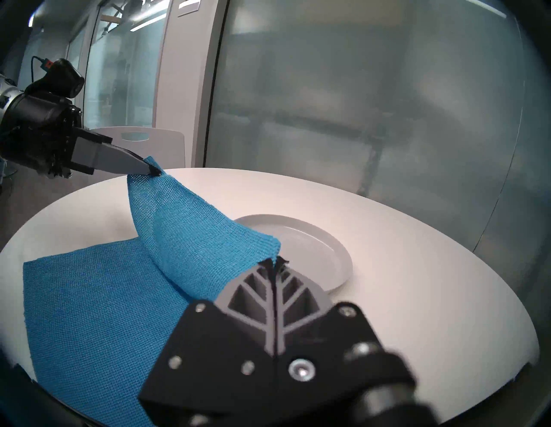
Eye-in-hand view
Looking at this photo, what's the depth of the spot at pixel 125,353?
0.13m
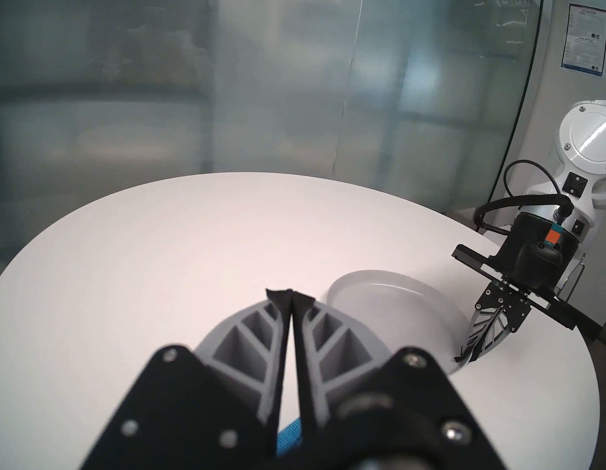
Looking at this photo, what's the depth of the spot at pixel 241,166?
0.94m
